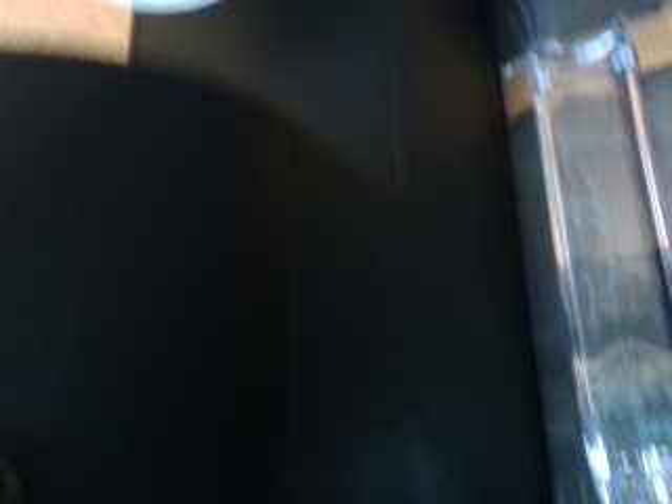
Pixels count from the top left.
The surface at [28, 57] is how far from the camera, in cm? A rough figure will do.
10
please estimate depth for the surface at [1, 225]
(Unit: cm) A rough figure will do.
9
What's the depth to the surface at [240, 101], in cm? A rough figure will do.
12
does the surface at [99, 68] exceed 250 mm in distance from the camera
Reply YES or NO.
NO
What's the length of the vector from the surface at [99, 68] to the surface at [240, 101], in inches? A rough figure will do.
1
